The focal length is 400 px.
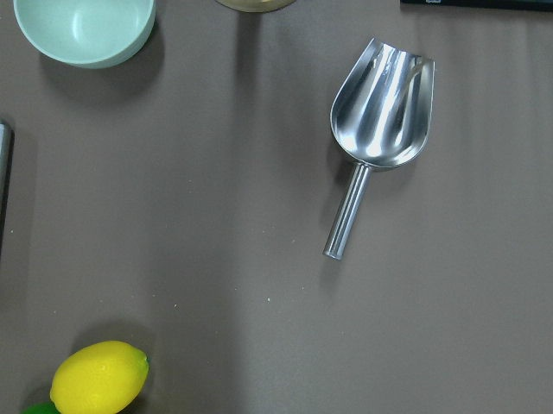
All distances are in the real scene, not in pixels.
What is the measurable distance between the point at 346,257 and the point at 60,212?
0.306 m

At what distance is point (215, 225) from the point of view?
1.386ft

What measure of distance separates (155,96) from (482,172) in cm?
36.0

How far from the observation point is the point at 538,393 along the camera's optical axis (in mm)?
412

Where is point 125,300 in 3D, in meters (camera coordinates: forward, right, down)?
(0.417, -0.159, 0.099)

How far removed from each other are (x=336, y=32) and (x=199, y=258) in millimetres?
287

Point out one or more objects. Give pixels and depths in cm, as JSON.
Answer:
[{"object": "metal scoop", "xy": [380, 129], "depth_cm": 40.5}]

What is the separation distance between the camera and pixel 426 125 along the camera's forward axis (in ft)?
1.292

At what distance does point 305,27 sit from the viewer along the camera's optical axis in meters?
0.437

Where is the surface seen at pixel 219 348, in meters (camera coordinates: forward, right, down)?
(0.414, -0.061, 0.149)

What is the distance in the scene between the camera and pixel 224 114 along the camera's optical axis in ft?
1.413

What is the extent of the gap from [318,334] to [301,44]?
31.2 centimetres

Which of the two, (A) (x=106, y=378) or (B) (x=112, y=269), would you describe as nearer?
(A) (x=106, y=378)

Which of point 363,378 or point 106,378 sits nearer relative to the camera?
point 106,378

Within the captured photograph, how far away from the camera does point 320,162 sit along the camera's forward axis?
42.7 centimetres

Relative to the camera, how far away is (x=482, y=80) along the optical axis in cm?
43.4

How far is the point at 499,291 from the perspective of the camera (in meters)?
0.419
